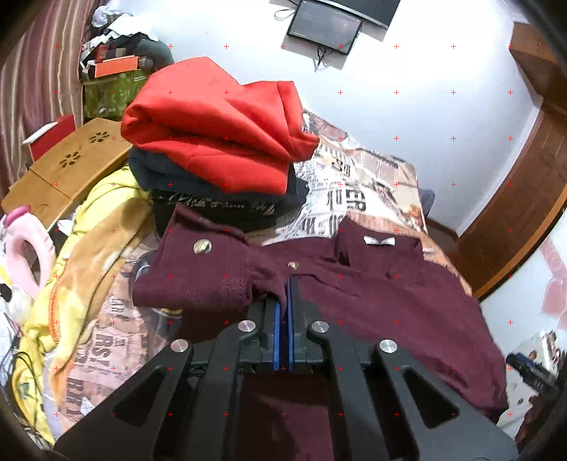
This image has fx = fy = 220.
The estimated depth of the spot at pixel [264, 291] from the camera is 102 mm.
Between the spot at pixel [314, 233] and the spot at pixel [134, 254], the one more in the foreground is the spot at pixel [134, 254].
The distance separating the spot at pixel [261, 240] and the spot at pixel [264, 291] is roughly 288 mm.
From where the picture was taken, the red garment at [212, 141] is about 230 mm away.
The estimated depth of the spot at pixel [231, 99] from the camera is 245 mm.
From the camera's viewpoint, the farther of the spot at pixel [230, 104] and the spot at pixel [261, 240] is the spot at pixel [261, 240].
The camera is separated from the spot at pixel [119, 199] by 283 mm.
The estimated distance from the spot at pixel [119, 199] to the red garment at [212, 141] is 205 mm.
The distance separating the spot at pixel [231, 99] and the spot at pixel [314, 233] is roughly 260 mm.
